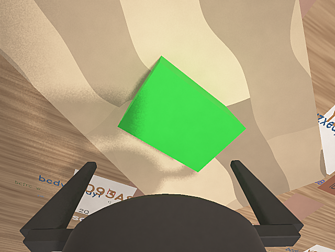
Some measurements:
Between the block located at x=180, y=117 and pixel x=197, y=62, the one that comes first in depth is the block located at x=180, y=117.
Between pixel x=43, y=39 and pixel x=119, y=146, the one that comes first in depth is pixel x=43, y=39.
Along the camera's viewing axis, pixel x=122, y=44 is 12.4 cm out.
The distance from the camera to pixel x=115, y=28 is 11.9 cm.
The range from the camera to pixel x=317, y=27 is 12.1 cm.
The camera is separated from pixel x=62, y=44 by 12.4 cm.
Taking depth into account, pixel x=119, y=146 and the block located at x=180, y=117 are 9.3 cm apart.
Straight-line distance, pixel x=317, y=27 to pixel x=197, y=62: 9.4 cm.
